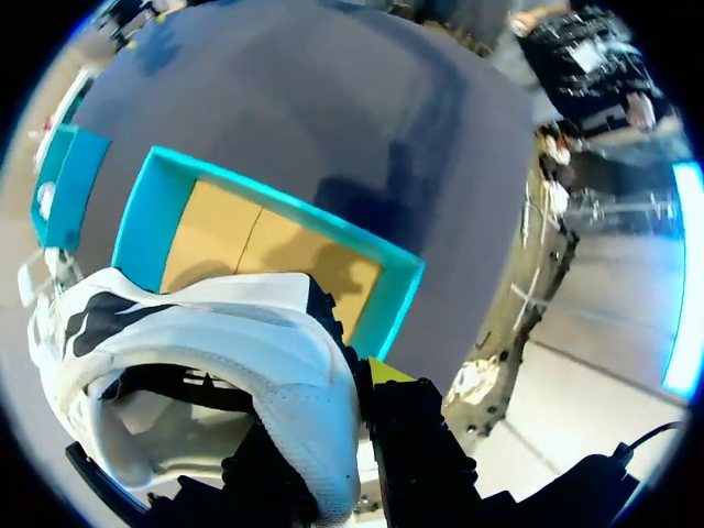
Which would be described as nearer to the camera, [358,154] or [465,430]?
[358,154]

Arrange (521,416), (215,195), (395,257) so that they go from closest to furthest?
(395,257)
(215,195)
(521,416)

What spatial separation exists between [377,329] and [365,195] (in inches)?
8.28

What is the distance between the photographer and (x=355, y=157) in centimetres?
35.3

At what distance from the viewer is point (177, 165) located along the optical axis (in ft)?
0.738

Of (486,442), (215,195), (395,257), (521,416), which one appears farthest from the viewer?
(486,442)

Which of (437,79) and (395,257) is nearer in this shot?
(395,257)

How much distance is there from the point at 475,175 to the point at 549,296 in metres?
1.673

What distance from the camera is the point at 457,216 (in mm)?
376

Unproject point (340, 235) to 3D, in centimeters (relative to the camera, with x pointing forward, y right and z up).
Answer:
(28.4, -1.2, 4.1)

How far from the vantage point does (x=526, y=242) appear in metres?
1.251

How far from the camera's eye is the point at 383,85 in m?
0.347

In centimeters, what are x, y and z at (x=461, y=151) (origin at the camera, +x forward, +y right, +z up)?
(37.0, 21.4, 22.7)

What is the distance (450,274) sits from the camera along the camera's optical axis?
0.381 meters

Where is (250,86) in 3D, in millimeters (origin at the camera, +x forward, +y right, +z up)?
(322, -198, 362)

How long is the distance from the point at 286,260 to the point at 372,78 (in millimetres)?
389

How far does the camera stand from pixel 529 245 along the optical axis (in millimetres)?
1259

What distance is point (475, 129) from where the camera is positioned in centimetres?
37.0

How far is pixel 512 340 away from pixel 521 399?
0.454 meters

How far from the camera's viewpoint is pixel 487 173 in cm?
37.8

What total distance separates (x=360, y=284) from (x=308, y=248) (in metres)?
0.098

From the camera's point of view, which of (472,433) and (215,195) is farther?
(472,433)

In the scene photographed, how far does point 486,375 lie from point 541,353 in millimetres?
406
